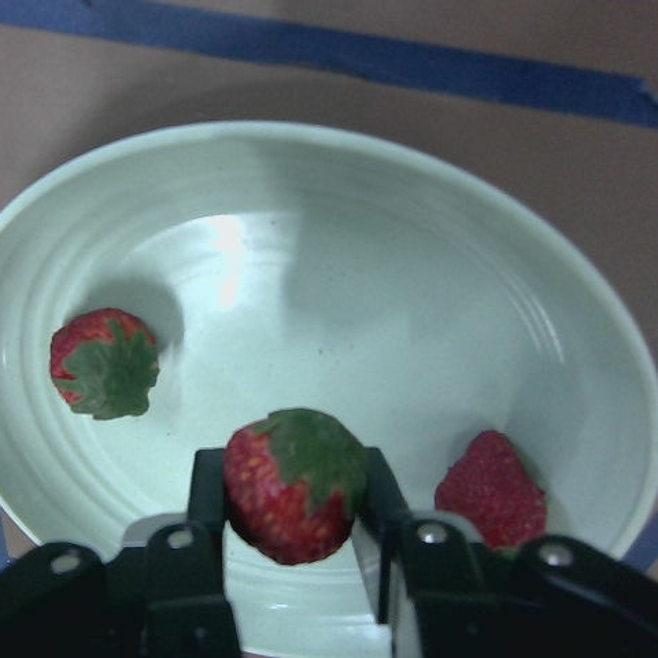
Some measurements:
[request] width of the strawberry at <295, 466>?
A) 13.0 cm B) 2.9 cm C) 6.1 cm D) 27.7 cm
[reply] B
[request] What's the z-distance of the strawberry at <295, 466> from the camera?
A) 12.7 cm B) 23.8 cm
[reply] A
